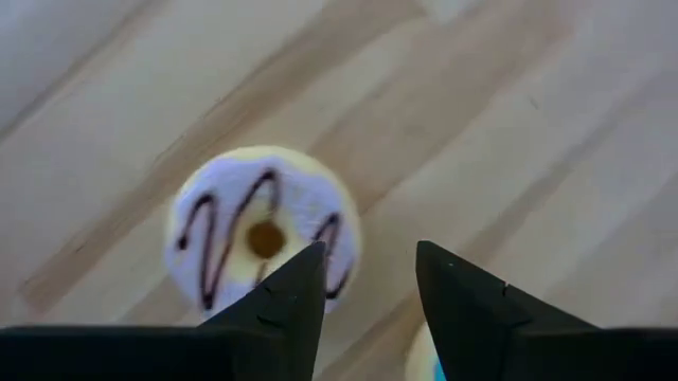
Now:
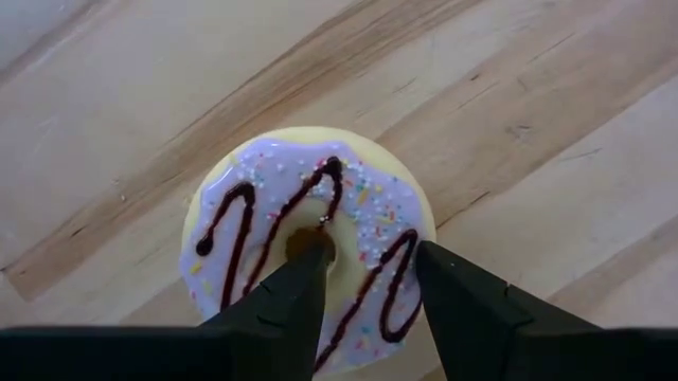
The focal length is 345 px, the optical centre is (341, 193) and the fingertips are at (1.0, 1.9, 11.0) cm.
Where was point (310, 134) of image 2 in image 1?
[252, 152]
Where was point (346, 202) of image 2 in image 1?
[285, 199]
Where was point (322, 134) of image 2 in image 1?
[260, 152]
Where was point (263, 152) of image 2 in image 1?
[219, 170]
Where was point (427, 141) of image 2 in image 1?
[348, 144]
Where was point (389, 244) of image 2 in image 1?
[319, 226]
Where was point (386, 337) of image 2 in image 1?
[326, 295]
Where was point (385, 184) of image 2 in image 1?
[312, 182]
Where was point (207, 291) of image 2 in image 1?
[188, 278]
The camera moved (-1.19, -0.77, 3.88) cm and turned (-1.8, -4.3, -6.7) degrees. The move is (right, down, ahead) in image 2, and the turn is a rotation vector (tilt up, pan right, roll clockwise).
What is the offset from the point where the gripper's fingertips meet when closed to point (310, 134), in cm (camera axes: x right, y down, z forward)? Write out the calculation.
In image 1: (252, 152)
Lens distortion: small, but the parallax is too slight for a reliable depth
Depth by eye: about 9.2 cm
Right of the camera = (x - centre x) * depth / focal length = (310 - 341) * 9.2 / 345 = -0.8 cm
Down from the camera = (y - centre y) * depth / focal length = (134 - 193) * 9.2 / 345 = -1.6 cm
From the fingertips = (right, down, depth) - fingertips = (-0.8, -1.6, 9.2) - (1.0, 1.9, 11.0) = (-1.8, -3.5, -1.8) cm
Between the fingers? no
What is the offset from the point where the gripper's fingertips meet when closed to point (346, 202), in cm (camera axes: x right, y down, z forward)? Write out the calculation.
In image 1: (285, 199)
Lens distortion: small
Corrected for the turn = (285, 199) rotated by (1.8, 4.3, 6.7) degrees = (312, 183)
Shift in x = 312 - 346 = -34 px
Pixels from centre = 312 - 341 = -29 px
Depth = (focal length * move right - pixels from centre * move ahead) / shift = (345 * (-1.19) - (-29) * 3.88) / (-34) = (-410.55 - (-112.52)) / (-34) = -298.03 / (-34) = 8.8 cm
Right of the camera = (x - centre x) * depth / focal length = (346 - 341) * 8.8 / 345 = 0.1 cm
Down from the camera = (y - centre y) * depth / focal length = (202 - 193) * 8.8 / 345 = 0.2 cm
From the fingertips = (right, down, depth) - fingertips = (0.1, 0.2, 8.8) - (1.0, 1.9, 11.0) = (-0.9, -1.7, -2.2) cm
Between the fingers? no
